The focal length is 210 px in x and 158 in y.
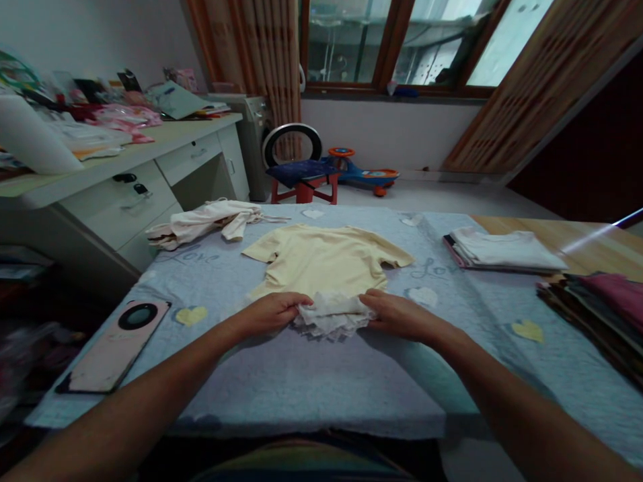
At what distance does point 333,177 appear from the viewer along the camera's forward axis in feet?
4.318

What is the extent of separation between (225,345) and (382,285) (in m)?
0.325

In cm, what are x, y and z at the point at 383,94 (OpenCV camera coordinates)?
(49.3, -156.1, 167.2)

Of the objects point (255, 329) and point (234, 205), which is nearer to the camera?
point (255, 329)

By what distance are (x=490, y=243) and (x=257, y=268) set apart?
564 mm

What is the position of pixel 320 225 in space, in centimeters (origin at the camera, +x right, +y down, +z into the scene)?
(-0.6, -6.4, 64.6)

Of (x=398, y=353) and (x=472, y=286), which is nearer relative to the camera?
(x=398, y=353)

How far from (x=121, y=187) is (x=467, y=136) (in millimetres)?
2516

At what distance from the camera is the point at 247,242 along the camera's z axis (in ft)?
1.818

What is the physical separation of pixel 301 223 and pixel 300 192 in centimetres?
56.5

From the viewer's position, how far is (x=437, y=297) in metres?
0.470

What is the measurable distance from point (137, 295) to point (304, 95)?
2187mm

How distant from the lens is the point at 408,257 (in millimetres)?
542

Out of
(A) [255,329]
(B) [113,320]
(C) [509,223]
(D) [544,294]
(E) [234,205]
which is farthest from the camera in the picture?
(C) [509,223]

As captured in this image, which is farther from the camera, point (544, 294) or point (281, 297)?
point (544, 294)

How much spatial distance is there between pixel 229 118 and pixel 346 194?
1166mm

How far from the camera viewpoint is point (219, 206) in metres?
0.561

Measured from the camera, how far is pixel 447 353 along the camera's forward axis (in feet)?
0.912

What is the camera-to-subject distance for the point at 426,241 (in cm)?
63.1

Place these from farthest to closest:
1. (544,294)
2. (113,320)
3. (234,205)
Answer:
(234,205), (544,294), (113,320)

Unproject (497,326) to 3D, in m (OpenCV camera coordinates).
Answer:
(0.310, 0.202, 0.402)

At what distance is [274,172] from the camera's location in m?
1.157

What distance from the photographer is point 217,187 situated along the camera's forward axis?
117.4 cm
